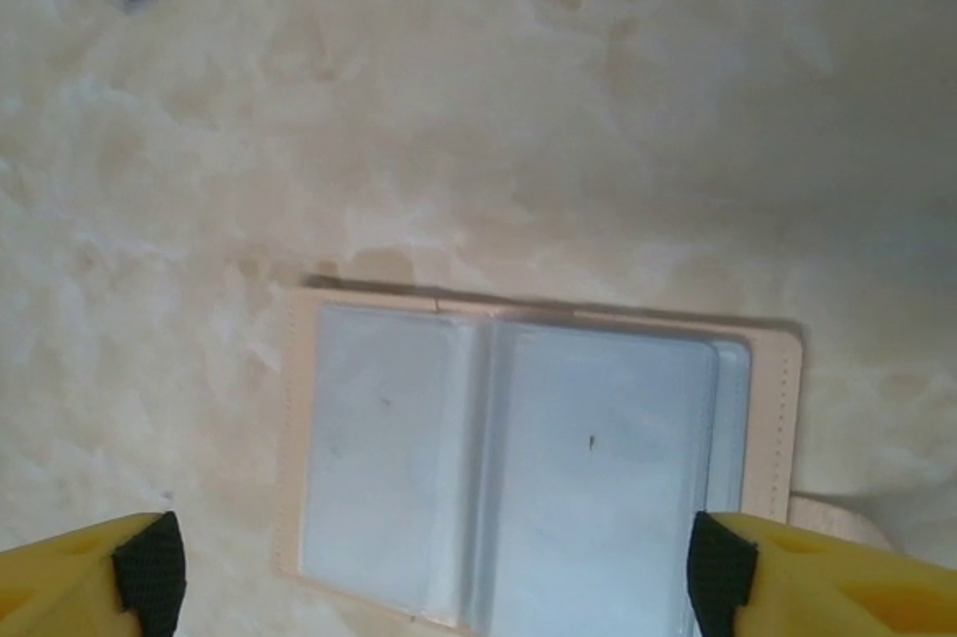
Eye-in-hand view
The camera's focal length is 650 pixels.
**Question:** From the tips of the fingers, how far forward along the approach axis is the card holder located at (515, 475)?
**Answer:** Around 8.0cm.

**Question:** The card holder located at (515, 475) sits on which side of the fingers, left or right?
**Answer:** Right.

